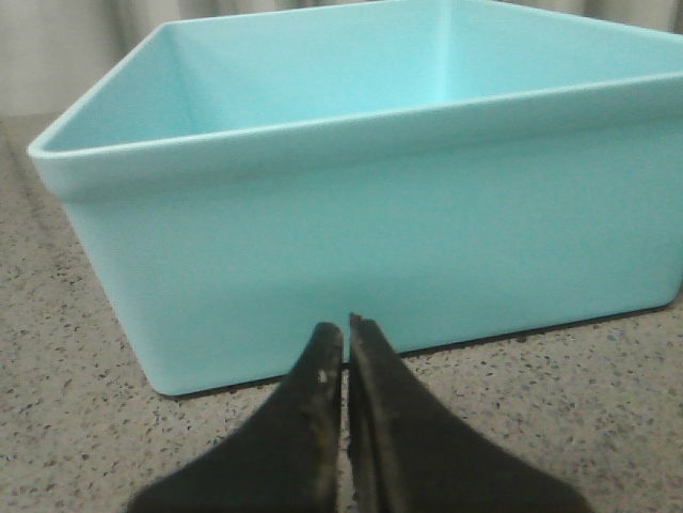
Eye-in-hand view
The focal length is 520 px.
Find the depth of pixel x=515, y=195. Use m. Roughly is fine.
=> Maybe 0.18 m.
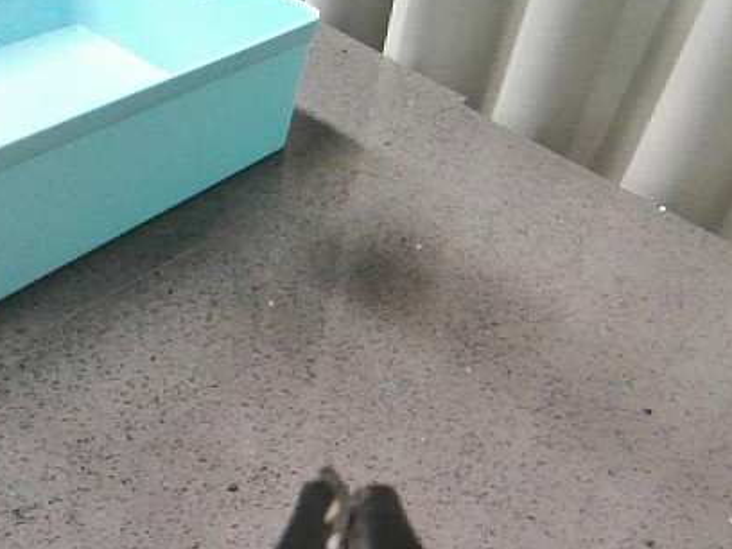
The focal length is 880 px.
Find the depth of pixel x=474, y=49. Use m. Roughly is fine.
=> Maybe 0.74 m.
